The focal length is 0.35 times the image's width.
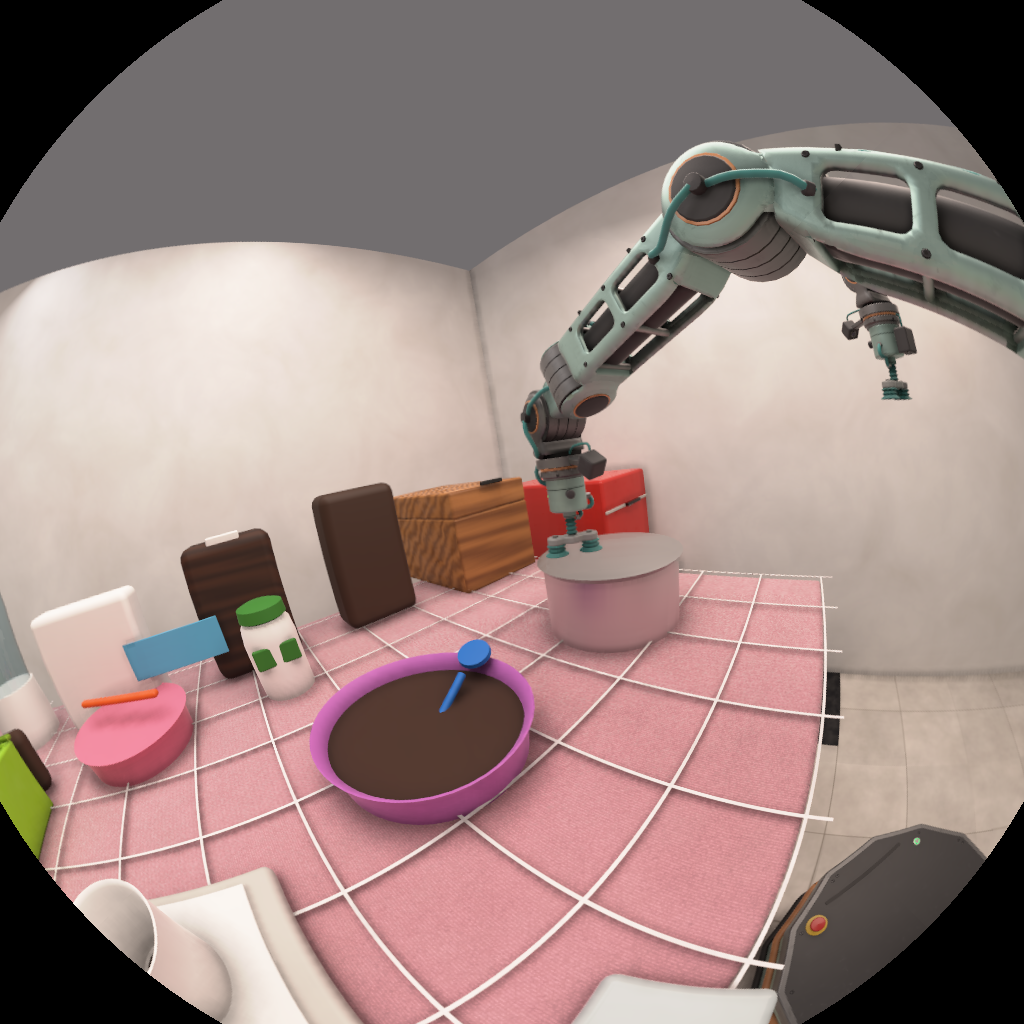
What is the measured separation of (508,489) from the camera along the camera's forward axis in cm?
104.9

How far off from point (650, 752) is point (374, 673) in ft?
1.325

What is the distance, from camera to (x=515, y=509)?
106.9 cm

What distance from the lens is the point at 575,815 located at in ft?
0.842

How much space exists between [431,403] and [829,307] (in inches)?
75.90

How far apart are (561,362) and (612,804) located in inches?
18.51

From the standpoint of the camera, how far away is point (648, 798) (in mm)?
256

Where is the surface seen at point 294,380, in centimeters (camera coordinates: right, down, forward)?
(-96.4, -58.3, 129.3)

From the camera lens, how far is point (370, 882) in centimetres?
17.9

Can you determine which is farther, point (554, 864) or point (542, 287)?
point (542, 287)

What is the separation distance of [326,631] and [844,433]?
1.811m

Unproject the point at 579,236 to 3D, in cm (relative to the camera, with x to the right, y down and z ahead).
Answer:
(34.5, -140.8, 140.8)

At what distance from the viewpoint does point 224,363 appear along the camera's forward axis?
105.1 centimetres

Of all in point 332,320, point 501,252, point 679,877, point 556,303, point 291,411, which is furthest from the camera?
point 501,252

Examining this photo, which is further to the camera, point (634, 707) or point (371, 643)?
point (371, 643)

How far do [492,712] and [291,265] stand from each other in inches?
77.10

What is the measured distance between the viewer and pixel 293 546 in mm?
1314

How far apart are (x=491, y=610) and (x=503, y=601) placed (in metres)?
0.053

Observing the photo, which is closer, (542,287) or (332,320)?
(332,320)

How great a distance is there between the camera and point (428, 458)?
1.810 metres

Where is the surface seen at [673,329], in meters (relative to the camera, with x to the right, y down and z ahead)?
(0.151, -0.171, 0.278)

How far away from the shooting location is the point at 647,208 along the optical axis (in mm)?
1127

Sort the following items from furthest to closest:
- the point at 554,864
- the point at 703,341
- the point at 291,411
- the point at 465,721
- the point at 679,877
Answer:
the point at 291,411
the point at 703,341
the point at 465,721
the point at 554,864
the point at 679,877
